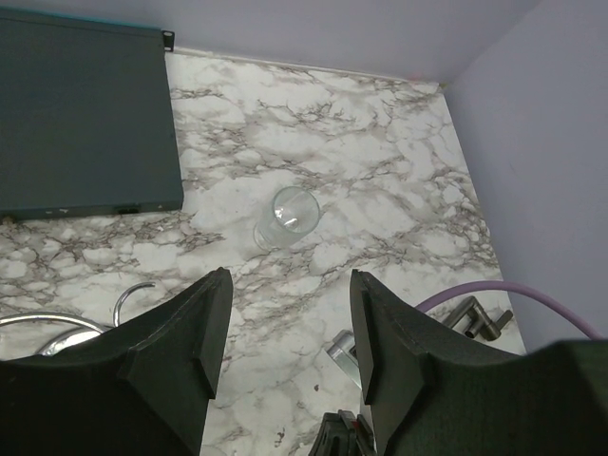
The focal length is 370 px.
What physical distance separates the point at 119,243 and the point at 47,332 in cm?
13.3

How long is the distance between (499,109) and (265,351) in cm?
68.4

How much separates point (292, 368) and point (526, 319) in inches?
20.12

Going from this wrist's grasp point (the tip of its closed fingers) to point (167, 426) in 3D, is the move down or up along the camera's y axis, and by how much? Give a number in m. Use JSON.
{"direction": "down", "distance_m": 0.025}

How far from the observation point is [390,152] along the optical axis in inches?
29.32

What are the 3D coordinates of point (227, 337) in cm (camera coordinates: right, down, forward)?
(-11.1, 14.6, 51.6)

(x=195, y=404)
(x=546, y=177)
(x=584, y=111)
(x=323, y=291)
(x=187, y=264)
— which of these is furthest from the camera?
(x=546, y=177)

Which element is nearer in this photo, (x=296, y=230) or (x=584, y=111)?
(x=296, y=230)

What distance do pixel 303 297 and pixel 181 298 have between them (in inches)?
18.72

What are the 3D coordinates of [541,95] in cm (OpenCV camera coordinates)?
(44.5, -26.1, 70.1)

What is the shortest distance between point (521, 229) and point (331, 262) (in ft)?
1.40

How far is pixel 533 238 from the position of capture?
73.4 centimetres

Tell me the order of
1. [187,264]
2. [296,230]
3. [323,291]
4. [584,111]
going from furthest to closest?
[584,111], [323,291], [187,264], [296,230]

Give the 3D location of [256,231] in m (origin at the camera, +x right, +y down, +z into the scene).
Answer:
(-0.078, -0.002, 0.580)

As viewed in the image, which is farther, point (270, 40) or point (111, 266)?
point (270, 40)

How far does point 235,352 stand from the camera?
51.4 cm

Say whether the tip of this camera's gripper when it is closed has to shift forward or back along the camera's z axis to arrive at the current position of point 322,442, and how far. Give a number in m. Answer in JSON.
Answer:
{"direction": "forward", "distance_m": 0.091}

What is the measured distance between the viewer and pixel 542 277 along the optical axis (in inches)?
28.40

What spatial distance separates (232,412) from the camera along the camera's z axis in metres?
0.49

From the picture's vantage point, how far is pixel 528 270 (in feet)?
2.45

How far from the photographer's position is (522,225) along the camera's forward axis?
2.464 ft

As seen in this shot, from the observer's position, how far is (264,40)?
64.9 cm

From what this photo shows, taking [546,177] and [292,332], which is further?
[546,177]

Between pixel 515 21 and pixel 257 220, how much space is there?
64.7 cm

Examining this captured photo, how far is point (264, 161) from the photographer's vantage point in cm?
62.3

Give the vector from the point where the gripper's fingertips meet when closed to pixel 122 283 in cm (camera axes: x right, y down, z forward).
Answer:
(-23.6, 4.8, 33.5)

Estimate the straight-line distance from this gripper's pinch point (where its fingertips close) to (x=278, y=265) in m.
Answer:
0.43
